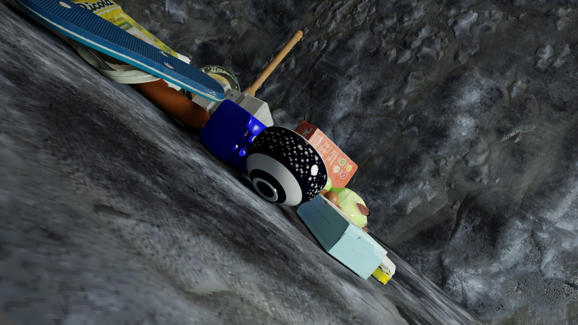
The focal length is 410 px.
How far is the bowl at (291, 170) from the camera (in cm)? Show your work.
Opposite edges: (246, 167), (326, 167)
Physical size ≈ 11.1 cm
Apparent size = 326 − 246 = 80 px
Distance = focal length × physical size ÷ apparent size = 410 × 11.1 ÷ 80 = 56.9 cm
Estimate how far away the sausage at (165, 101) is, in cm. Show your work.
Opposite edges: (136, 83), (200, 129)
Physical size ≈ 12.4 cm
Apparent size = √((200 − 136)² + (129 − 83)²) = 79 px
Distance = focal length × physical size ÷ apparent size = 410 × 12.4 ÷ 79 = 64.4 cm
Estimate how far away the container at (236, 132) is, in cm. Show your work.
Opposite edges: (198, 133), (246, 166)
Physical size ≈ 9.2 cm
Apparent size = √((246 − 198)² + (166 − 133)²) = 58 px
Distance = focal length × physical size ÷ apparent size = 410 × 9.2 ÷ 58 = 65.0 cm
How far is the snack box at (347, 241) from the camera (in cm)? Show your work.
Opposite edges: (302, 204), (376, 268)
Physical size ≈ 14.8 cm
Apparent size = √((376 − 302)² + (268 − 204)²) = 98 px
Distance = focal length × physical size ÷ apparent size = 410 × 14.8 ÷ 98 = 61.9 cm
